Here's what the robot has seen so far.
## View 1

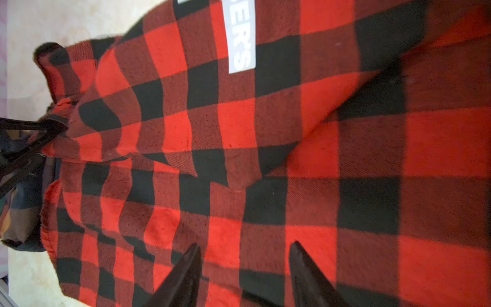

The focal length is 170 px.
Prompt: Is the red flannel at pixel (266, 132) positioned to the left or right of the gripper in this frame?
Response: right

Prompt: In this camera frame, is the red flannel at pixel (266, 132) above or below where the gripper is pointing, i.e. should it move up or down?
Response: up

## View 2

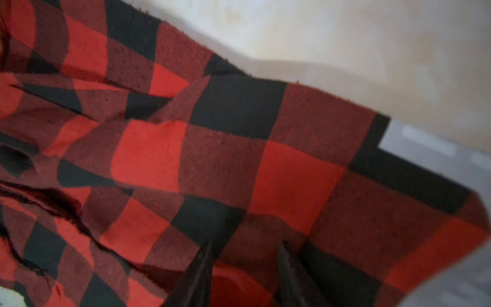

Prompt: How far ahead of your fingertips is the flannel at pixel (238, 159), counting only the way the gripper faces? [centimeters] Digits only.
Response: 2.3

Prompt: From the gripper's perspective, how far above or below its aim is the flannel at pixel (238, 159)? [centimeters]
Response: up by 4.2

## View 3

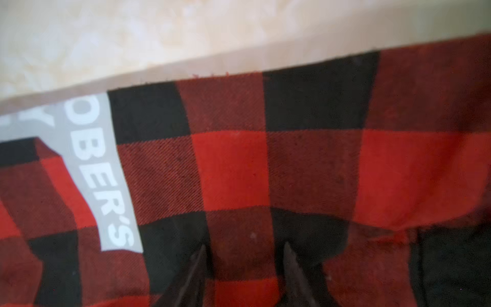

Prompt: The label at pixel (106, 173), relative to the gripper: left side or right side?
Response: left

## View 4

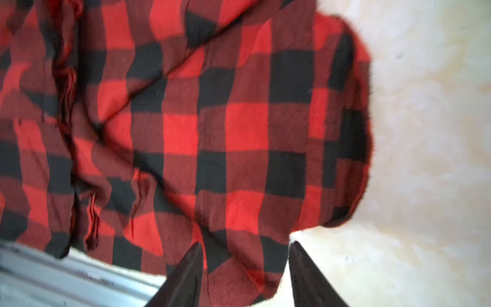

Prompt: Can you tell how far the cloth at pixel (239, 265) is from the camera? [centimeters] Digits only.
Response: 16.5

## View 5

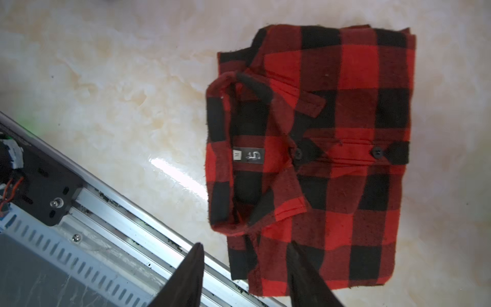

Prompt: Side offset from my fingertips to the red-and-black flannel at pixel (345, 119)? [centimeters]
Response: right by 10.8

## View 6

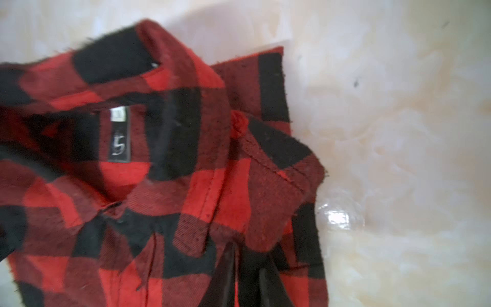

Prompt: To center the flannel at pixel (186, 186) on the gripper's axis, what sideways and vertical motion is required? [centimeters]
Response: left by 3.1; up by 2.8

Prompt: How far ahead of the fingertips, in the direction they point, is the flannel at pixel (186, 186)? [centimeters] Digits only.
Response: 1.7

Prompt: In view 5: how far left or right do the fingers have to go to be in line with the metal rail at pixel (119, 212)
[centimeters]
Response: left by 16.9

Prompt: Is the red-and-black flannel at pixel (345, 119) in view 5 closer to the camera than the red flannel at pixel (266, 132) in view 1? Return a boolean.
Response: False

